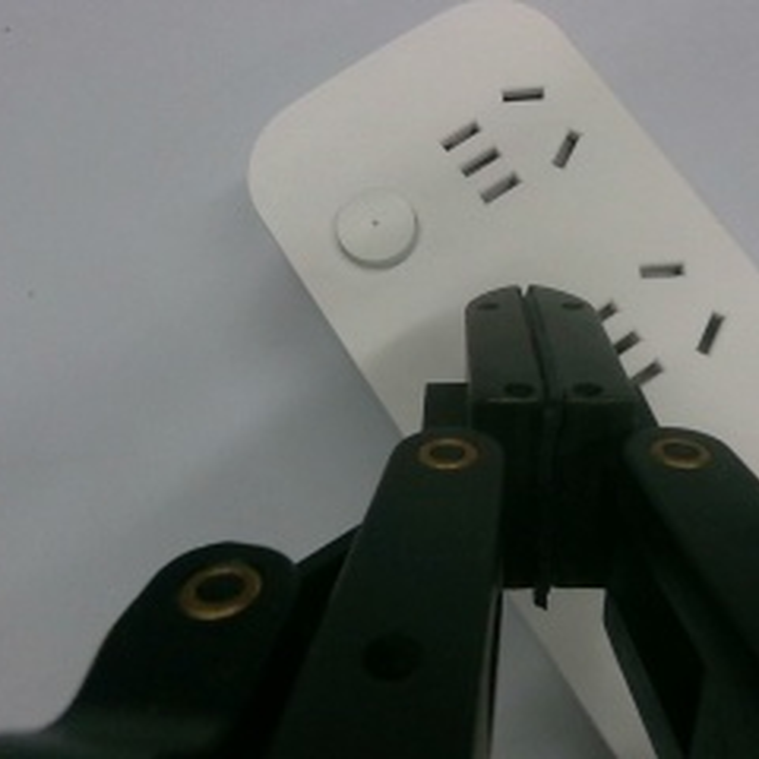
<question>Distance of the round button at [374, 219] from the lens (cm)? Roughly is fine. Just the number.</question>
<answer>12</answer>
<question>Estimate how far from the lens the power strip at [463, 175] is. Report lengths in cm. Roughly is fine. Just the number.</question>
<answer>12</answer>
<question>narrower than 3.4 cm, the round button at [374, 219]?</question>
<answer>Yes.</answer>
